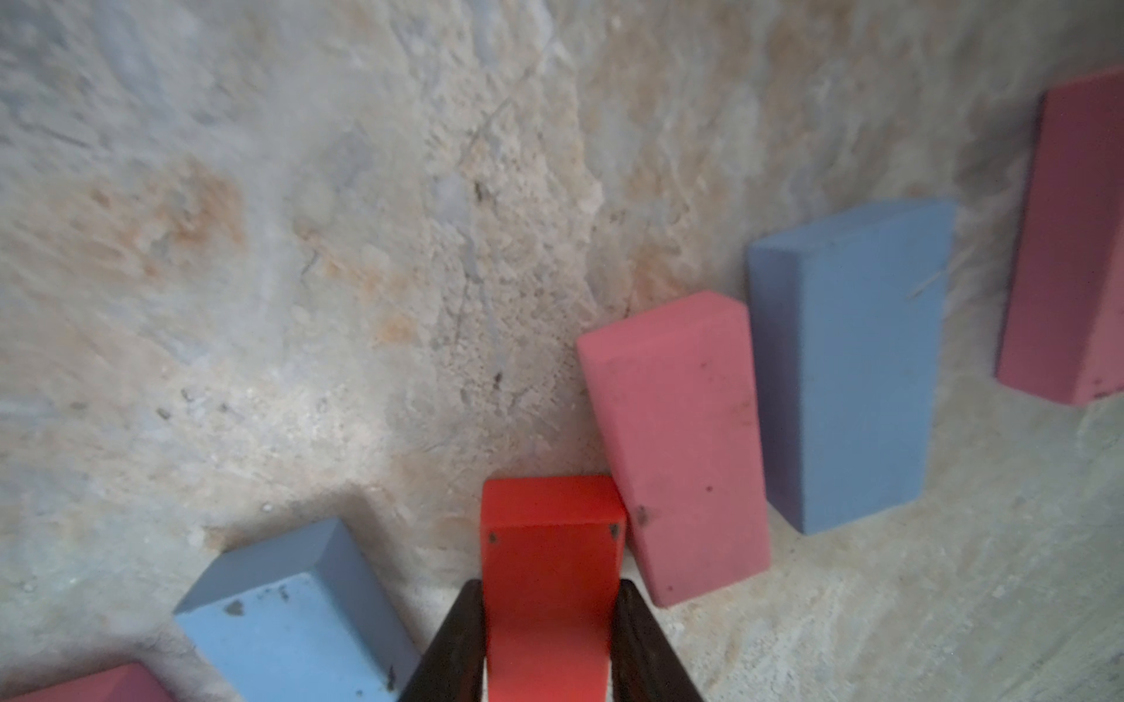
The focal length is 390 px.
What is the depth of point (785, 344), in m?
0.074
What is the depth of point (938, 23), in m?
0.069
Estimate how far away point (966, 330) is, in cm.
9.2
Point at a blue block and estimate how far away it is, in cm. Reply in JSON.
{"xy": [849, 279], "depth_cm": 6.8}
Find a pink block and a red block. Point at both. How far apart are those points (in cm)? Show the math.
Pink block: pixel (700, 544), depth ~ 8.5 cm
Red block: pixel (552, 522), depth ~ 7.6 cm
Offset across the image ~ 3.3 cm
Depth offset = 8.5 - 7.6 = 0.9 cm
Straight-line distance = sqrt(offset across the image**2 + depth offset**2) = sqrt(3.3**2 + 0.9**2) = 3.4 cm
